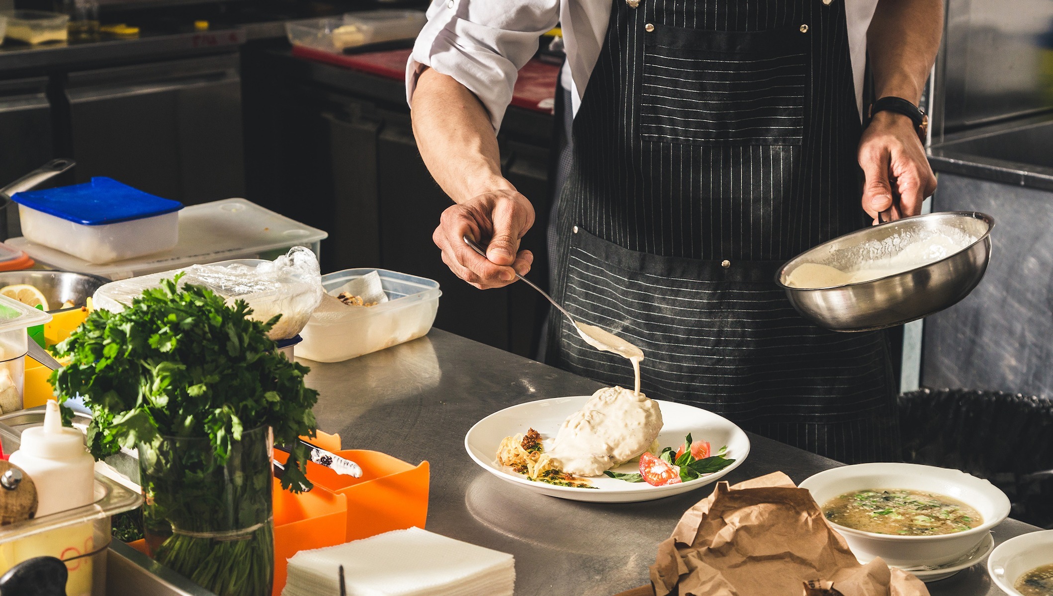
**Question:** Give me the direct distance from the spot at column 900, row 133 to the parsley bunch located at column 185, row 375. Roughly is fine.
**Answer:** Roughly 1.0 meters

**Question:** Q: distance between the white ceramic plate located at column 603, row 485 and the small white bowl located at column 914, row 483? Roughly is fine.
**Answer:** Roughly 0.3 meters

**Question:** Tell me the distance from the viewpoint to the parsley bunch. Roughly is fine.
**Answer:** Roughly 1.3 meters

